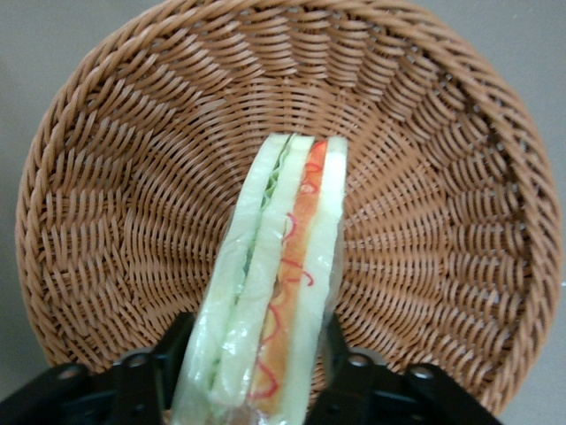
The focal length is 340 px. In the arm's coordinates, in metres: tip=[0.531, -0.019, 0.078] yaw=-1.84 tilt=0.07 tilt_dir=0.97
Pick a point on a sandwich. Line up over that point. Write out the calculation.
Sandwich: pixel (276, 274)
Where the gripper would land: (259, 327)
Gap right in the picture ≈ 0.010 m
Gap up in the picture ≈ 0.030 m
Picture right, in the arm's axes = (cos(yaw), sin(yaw)) = (cos(-1.84), sin(-1.84)) = (-0.266, -0.964)
Picture up, in the arm's axes = (-sin(yaw), cos(yaw)) = (0.964, -0.266)
Move = gap right × picture right + gap up × picture up = 0.010 × (-0.266, -0.964) + 0.030 × (0.964, -0.266) = (0.026, -0.018) m
Goal = tip + move = (0.531, -0.019) + (0.026, -0.018) = (0.557, -0.037) m
Length of the move = √(0.026² + (-0.018)²) = 0.032 m
Lined up before moving (within 0.02 m)? 0.032 ≥ 0.02, so no
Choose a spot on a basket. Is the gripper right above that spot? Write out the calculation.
Basket: pixel (124, 177)
Where the gripper would land: (259, 327)
Gap right in the picture ≈ -0.096 m
Gap up in the picture ≈ 0.070 m
Picture right, in the arm's axes = (cos(yaw), sin(yaw)) = (cos(-1.84), sin(-1.84)) = (-0.266, -0.964)
Picture up, in the arm's axes = (-sin(yaw), cos(yaw)) = (0.964, -0.266)
Move = gap right × picture right + gap up × picture up = -0.096 × (-0.266, -0.964) + 0.070 × (0.964, -0.266) = (0.093, 0.074) m
Goal = tip + move = (0.531, -0.019) + (0.093, 0.074) = (0.624, 0.055) m
Length of the move = √(0.093² + 0.074²) = 0.119 m
Lined up (within 0.02 m)? 0.119 ≥ 0.02, so no
